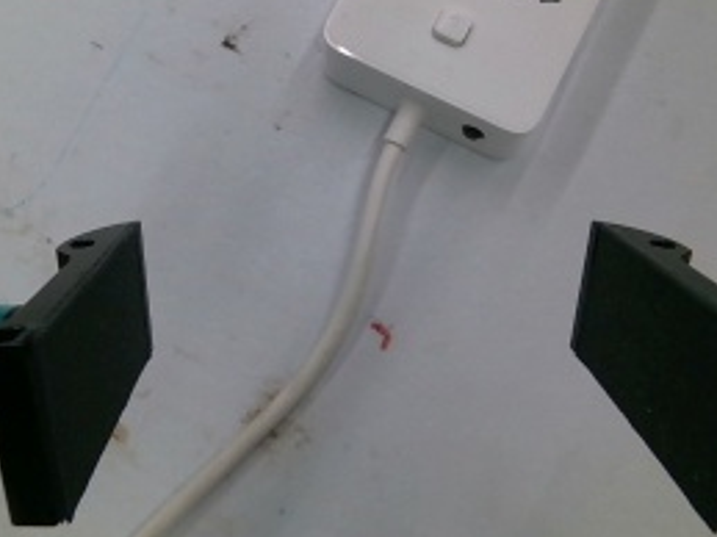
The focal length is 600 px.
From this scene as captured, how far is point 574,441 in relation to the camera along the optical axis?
230 millimetres

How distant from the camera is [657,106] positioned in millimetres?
249

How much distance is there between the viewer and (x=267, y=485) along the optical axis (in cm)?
22.5

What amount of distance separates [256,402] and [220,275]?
51 mm

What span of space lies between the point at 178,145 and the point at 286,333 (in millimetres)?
89

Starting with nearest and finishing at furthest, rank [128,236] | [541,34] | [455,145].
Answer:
[128,236] → [541,34] → [455,145]

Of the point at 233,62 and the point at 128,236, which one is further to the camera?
the point at 233,62

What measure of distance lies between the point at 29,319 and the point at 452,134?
191 mm

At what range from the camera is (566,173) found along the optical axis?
0.244 metres

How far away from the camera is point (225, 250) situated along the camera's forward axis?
236mm

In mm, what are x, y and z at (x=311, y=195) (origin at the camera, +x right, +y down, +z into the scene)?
(-19, -30, 240)

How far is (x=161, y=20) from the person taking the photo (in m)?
0.249

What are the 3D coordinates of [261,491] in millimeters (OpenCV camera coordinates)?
(-37, 83, 225)

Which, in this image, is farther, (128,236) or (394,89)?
(394,89)

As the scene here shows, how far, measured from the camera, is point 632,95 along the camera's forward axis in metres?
0.249

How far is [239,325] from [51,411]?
0.163 m

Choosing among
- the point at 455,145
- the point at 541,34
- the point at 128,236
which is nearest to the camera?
the point at 128,236

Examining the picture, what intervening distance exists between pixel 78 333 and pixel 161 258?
0.535ft

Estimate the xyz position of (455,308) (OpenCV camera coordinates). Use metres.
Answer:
(0.037, 0.015, 0.236)

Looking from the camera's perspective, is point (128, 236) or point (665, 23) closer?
point (128, 236)

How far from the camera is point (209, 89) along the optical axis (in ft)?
0.805

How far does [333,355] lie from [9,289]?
134 mm

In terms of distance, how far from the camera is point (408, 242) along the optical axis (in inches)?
9.39
